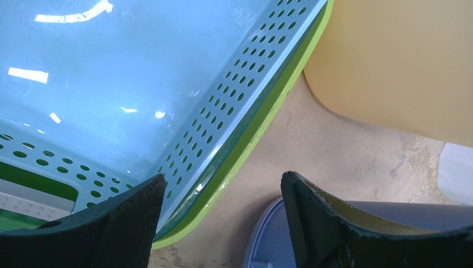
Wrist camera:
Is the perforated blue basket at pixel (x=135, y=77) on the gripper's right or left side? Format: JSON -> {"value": "left"}
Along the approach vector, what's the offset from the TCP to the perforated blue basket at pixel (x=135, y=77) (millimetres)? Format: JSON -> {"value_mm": 116}
